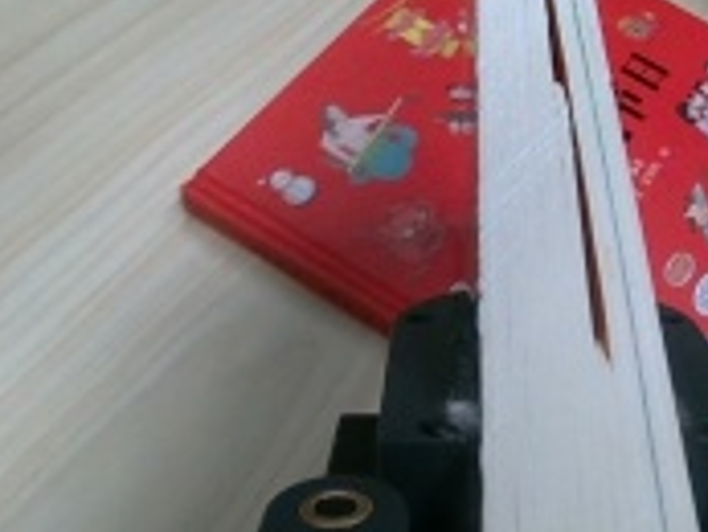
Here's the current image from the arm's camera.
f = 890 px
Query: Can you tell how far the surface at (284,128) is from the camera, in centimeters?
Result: 27.6 cm
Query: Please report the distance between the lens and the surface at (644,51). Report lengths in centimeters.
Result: 30.8 cm
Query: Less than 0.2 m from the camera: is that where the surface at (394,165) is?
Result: No
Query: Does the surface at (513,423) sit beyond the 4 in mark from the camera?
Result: No
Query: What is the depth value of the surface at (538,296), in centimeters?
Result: 8.6 cm
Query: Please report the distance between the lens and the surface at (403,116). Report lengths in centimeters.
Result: 28.3 cm
